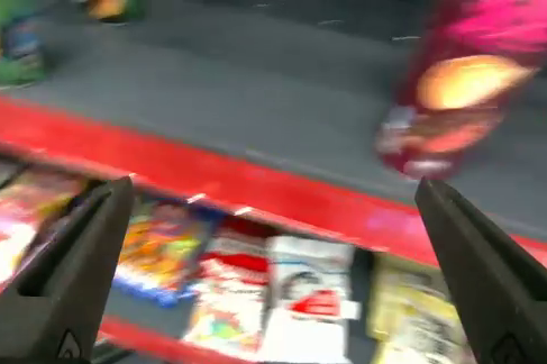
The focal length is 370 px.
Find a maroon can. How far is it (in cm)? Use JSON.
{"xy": [491, 39], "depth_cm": 20.9}
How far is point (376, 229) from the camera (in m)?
0.280
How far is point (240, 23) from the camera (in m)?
0.463
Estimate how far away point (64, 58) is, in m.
0.352
